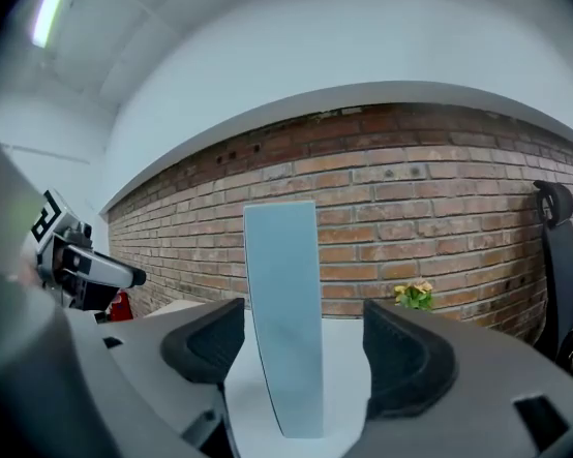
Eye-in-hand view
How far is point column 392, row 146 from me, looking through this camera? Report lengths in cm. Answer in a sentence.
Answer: The camera sees point column 392, row 146 at a depth of 39.0 cm.
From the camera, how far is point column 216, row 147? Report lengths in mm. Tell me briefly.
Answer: Point column 216, row 147 is at a depth of 652 mm.
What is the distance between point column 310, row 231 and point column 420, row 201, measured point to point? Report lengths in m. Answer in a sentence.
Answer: A straight line from point column 310, row 231 to point column 420, row 201 would be 0.455 m long.
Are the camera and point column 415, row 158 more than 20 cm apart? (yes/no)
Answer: yes
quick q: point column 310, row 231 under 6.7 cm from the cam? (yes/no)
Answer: no
